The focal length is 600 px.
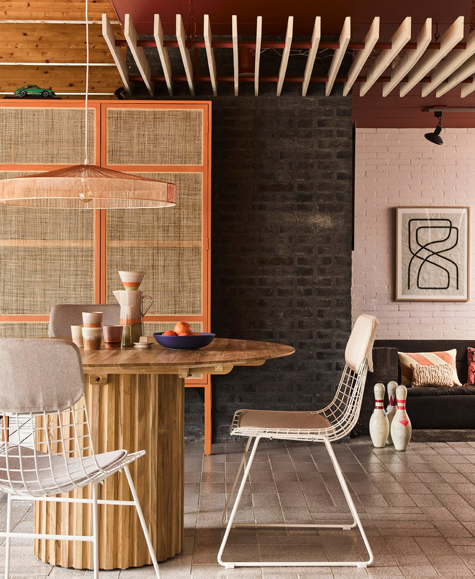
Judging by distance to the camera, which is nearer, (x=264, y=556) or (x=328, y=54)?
(x=264, y=556)

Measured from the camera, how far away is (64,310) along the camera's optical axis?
3527 mm

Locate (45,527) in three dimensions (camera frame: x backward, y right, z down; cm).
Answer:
(-249, -79, 98)

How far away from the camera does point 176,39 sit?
15.1ft

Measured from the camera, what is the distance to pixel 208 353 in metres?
2.53

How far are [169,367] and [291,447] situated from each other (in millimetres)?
2564

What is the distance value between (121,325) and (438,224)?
184 inches

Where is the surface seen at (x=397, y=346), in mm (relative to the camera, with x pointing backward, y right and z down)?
(-5891, 1566, 561)

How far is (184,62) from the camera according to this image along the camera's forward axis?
406cm

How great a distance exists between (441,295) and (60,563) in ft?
16.8

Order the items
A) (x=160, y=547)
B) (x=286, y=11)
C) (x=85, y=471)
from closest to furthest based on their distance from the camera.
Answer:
(x=85, y=471) → (x=160, y=547) → (x=286, y=11)

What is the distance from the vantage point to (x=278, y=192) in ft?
15.3

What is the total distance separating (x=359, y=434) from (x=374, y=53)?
3059mm

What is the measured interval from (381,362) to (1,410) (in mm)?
3574

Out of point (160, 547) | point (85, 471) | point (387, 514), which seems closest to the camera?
point (85, 471)

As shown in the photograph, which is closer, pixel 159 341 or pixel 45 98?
pixel 159 341

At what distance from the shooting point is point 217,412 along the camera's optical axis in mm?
4645

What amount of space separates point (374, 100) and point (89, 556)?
15.2ft

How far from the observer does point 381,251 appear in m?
6.61

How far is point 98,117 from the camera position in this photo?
4.24 meters

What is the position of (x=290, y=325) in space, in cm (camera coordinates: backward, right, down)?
(-467, 41, 28)

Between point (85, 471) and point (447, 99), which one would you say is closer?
point (85, 471)

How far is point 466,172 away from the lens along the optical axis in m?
6.55
